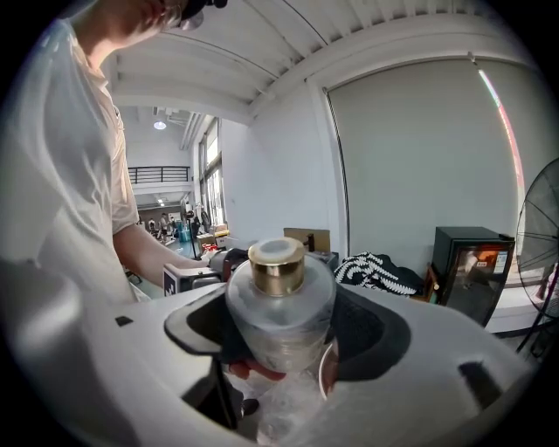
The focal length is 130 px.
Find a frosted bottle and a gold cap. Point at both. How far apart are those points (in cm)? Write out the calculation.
Frosted bottle: at (282, 310), depth ≈ 6.3 cm
Gold cap: at (278, 267), depth ≈ 5.9 cm
Gap in the image plane ≈ 2.6 cm
Depth gap = 6.3 - 5.9 = 0.4 cm
Straight-line distance = √(gap in the image plane² + depth gap²) = √(2.6² + 0.4²) = 2.6 cm
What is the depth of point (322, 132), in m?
1.13
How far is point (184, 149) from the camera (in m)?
5.52
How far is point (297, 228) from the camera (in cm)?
153.3
